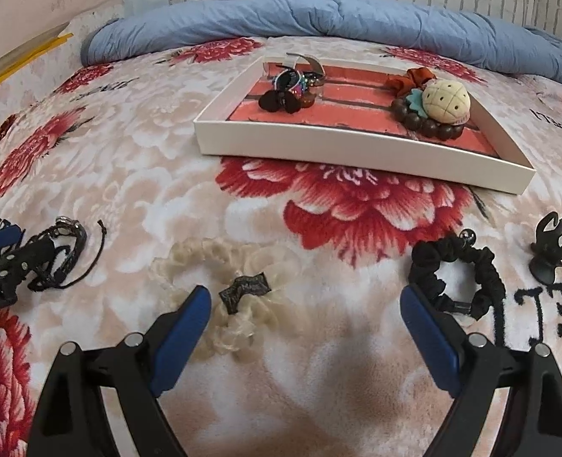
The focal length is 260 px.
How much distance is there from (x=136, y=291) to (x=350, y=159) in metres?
0.188

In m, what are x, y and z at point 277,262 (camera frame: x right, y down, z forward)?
(-0.002, 0.020, 0.150)

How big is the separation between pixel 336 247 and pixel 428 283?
2.44 inches

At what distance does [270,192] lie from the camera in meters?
0.199

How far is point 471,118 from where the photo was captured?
28.0 cm

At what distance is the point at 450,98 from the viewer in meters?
0.205

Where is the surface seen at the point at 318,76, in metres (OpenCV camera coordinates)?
(0.051, -0.222, 0.334)

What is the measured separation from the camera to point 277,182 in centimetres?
20.6

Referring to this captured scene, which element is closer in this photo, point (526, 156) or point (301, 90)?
point (526, 156)

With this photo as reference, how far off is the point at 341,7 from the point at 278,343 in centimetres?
84.4

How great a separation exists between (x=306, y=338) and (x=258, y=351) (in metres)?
0.026

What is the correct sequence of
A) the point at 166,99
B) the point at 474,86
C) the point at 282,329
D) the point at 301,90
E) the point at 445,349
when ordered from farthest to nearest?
the point at 474,86
the point at 166,99
the point at 301,90
the point at 282,329
the point at 445,349

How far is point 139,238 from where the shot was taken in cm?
17.6

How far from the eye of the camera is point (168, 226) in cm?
18.1

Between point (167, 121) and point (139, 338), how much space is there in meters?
0.287

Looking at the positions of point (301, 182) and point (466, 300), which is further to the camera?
point (301, 182)

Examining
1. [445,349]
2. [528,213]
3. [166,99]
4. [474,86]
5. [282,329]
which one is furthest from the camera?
[474,86]

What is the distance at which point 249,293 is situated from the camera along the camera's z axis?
0.403 feet

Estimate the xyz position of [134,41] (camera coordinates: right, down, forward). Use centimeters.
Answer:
(-54.4, -64.3, 64.1)

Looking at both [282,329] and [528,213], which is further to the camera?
[528,213]

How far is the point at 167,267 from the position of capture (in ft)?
0.443

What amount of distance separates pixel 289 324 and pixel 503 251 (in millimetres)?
173

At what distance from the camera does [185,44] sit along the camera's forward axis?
64.9cm
